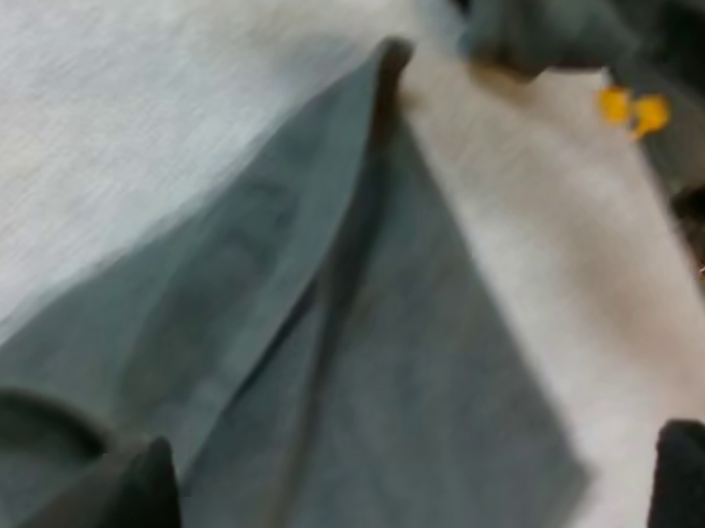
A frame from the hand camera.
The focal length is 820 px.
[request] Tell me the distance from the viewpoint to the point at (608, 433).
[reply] 45.2 cm
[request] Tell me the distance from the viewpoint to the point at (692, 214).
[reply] 62.6 cm
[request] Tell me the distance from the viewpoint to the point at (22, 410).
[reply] 24.8 cm
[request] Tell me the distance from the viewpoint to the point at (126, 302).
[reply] 28.1 cm
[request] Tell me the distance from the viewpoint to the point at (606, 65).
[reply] 50.4 cm
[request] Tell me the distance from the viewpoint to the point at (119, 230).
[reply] 28.8 cm
